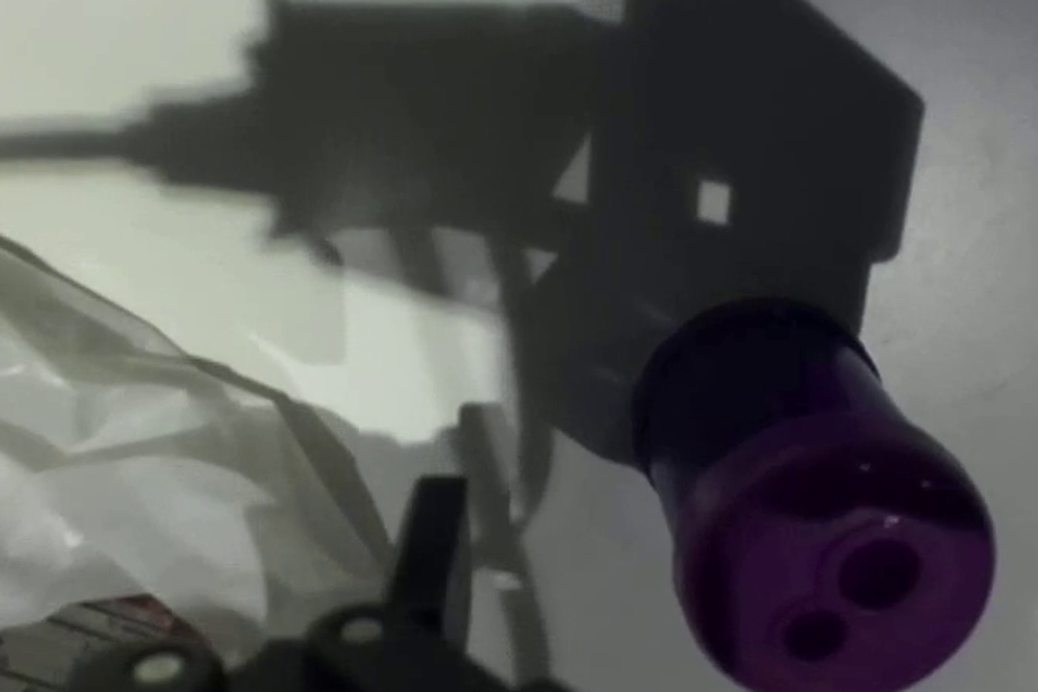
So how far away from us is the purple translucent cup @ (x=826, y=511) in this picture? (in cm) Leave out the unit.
15.4
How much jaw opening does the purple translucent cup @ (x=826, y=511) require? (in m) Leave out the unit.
0.041
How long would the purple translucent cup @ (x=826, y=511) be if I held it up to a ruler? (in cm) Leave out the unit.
7.0
